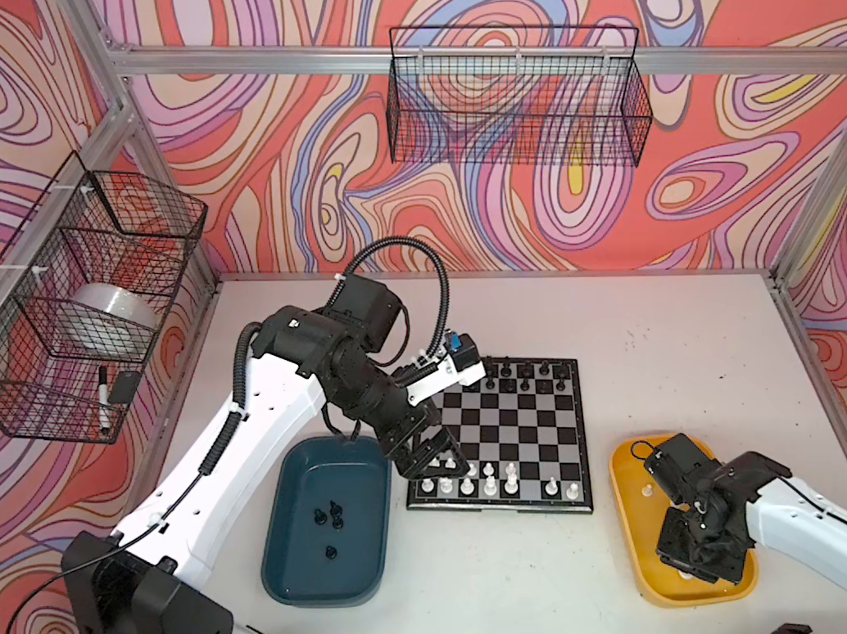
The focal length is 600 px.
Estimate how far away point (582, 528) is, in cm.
90.2
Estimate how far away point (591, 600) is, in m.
0.843
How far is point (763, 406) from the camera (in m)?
1.046
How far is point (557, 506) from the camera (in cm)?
90.8
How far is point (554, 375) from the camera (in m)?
1.065
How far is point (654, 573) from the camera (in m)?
0.838
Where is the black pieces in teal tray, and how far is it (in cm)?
(334, 517), 89.0 cm
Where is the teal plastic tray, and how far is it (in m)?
(325, 541), 0.887 m
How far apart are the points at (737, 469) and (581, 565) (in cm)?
33.2
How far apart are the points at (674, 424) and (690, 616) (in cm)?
31.5
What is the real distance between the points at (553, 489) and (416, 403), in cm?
36.4
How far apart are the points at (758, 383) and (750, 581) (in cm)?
39.4
